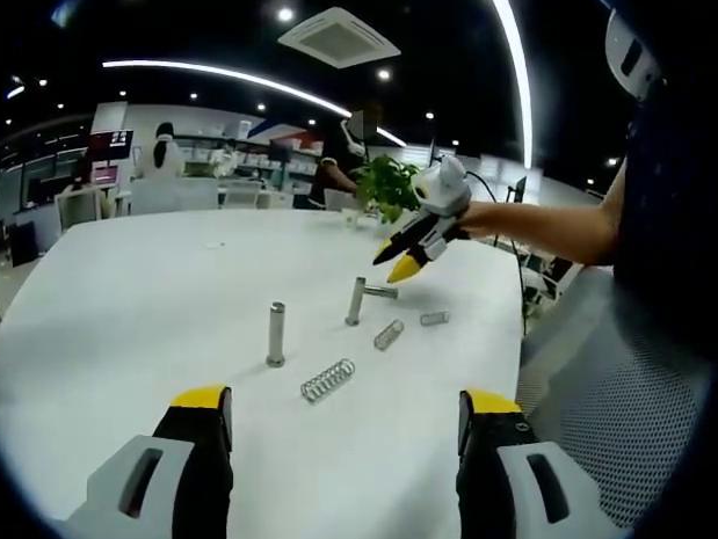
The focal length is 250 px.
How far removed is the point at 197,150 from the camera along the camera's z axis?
340.7cm

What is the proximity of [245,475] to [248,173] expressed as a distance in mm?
5004

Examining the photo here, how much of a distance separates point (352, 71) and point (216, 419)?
166.62 inches

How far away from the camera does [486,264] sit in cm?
89.1

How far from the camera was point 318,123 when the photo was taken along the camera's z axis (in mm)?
4521

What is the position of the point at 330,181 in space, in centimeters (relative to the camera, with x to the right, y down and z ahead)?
(-19.1, -59.1, 156.4)

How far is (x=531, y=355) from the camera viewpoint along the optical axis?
0.291 metres

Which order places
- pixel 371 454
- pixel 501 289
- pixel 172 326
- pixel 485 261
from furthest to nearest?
pixel 485 261 → pixel 501 289 → pixel 172 326 → pixel 371 454

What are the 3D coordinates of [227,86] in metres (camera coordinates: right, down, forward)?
(-2.415, -3.485, 3.153)

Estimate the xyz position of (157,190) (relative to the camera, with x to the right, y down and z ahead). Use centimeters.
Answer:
(-91.6, -37.3, 79.7)

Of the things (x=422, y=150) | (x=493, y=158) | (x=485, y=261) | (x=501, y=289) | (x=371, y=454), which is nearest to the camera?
(x=371, y=454)

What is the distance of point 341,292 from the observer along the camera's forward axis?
377 millimetres

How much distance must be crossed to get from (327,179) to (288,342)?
1.506 meters

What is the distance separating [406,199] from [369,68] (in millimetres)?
3363

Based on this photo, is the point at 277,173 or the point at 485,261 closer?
the point at 485,261

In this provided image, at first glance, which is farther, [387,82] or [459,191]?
[387,82]

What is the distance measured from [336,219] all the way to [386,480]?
1.144 meters

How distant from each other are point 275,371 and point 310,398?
0.041 meters

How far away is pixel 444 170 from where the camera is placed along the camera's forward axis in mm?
307

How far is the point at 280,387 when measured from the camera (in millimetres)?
173

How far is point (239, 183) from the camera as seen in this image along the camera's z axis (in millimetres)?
2648

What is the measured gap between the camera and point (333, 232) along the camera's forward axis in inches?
33.56
